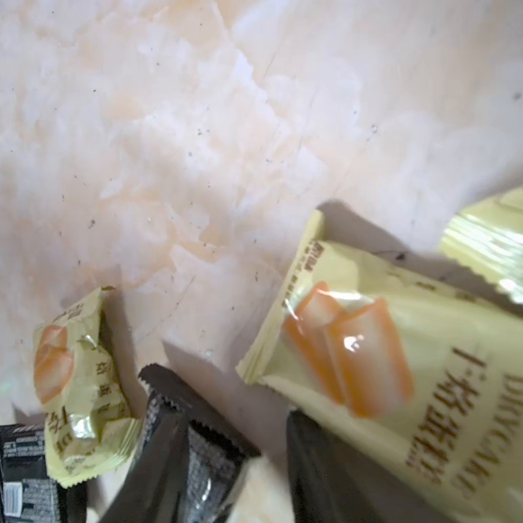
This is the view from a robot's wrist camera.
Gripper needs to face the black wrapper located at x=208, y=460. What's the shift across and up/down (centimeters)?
left 0.8, then down 1.3

